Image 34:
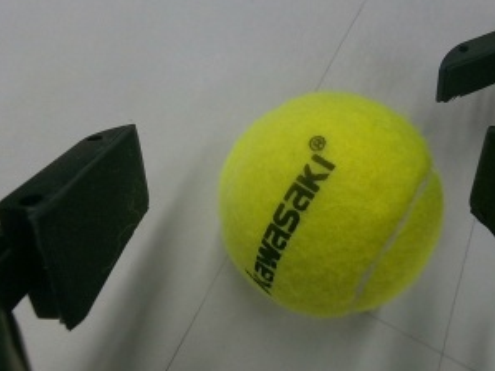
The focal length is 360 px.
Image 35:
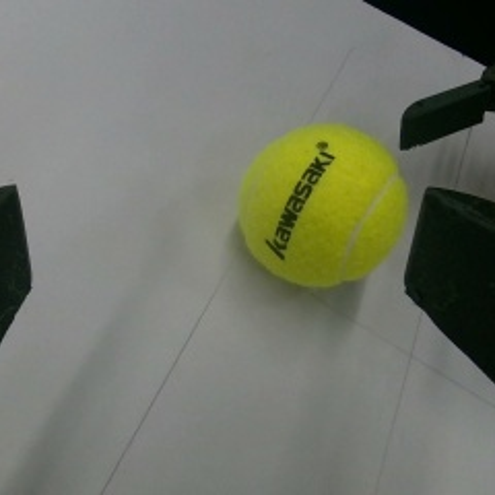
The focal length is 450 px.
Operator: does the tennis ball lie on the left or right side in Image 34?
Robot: right
